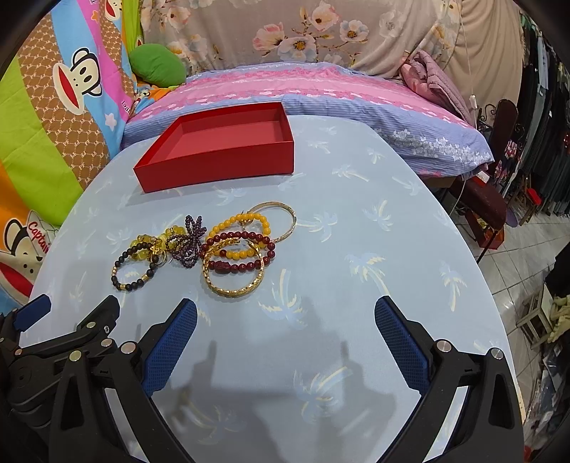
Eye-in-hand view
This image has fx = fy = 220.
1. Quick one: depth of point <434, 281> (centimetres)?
18.9
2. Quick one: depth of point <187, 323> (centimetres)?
10.1
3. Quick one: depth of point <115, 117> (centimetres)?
42.2
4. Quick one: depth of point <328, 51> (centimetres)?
90.4
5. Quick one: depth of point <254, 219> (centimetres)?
24.9
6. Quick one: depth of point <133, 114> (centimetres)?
53.1
